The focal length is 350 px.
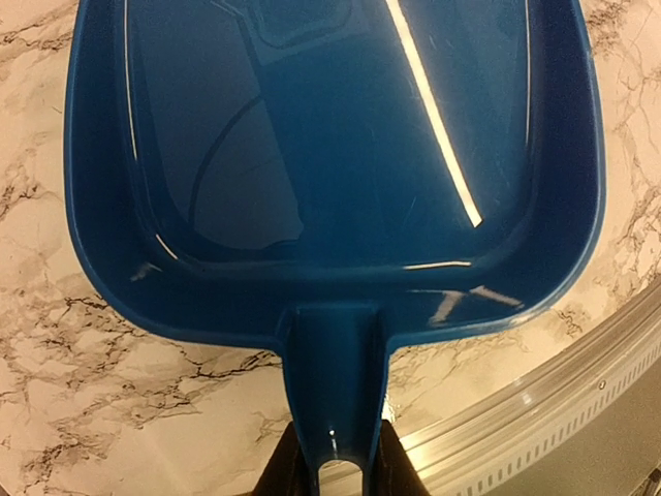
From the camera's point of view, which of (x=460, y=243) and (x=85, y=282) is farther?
(x=85, y=282)

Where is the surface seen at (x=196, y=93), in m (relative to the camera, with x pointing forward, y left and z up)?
(0.077, 0.035, 0.041)

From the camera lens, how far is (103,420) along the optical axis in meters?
0.168

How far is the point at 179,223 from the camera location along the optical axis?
8.1 cm

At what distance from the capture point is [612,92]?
210 mm

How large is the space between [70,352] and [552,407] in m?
0.367

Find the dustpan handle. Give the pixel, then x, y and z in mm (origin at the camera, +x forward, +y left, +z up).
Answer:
[333,388], at (71, 1, -28)

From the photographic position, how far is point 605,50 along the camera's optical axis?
0.203 meters

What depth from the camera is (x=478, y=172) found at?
78mm

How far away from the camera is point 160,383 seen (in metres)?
0.173

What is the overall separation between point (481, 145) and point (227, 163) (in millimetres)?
62

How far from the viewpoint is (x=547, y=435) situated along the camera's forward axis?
0.257m

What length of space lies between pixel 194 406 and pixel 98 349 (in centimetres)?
6.5

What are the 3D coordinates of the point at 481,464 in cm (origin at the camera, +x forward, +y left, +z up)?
(24.1, -12.2, -17.7)

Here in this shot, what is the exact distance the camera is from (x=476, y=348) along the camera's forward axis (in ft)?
0.701

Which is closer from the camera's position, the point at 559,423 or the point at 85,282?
the point at 85,282

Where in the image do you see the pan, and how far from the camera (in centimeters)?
(331,155), 7.9 centimeters

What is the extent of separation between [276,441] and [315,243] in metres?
0.168

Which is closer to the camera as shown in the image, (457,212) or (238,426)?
(457,212)
